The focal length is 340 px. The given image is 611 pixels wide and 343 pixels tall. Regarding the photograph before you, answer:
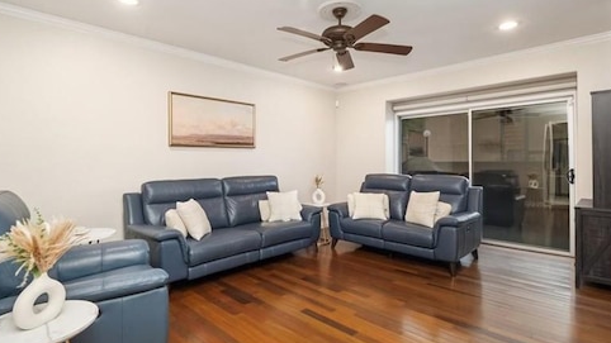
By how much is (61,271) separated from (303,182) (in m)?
3.98

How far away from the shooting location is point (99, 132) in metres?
3.49

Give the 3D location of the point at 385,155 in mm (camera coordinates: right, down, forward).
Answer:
(1323, -278, 5618)

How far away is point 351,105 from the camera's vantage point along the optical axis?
239 inches

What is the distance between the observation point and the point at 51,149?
126 inches

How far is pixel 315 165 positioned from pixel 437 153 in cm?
200

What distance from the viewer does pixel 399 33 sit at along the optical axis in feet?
11.6

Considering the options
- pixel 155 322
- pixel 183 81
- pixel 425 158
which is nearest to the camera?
pixel 155 322

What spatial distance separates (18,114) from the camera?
302cm

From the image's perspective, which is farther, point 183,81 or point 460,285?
point 183,81

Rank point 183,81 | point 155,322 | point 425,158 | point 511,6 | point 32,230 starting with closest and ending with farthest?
point 32,230, point 155,322, point 511,6, point 183,81, point 425,158

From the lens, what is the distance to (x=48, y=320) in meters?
1.49

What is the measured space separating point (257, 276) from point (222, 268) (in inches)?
15.6

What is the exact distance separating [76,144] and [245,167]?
2054 mm

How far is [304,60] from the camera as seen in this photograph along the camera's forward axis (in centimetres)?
454

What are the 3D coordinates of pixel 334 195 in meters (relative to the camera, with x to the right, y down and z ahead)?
(0.53, 0.43, 6.30)

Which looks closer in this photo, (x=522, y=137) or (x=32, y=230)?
(x=32, y=230)

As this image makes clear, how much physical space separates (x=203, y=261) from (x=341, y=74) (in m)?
3.46

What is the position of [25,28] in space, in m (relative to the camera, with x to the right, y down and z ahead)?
(-2.50, -1.29, 3.03)

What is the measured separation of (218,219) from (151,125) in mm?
1317

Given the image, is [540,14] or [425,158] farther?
[425,158]

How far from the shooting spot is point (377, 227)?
4118 millimetres

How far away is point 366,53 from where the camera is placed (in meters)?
4.27
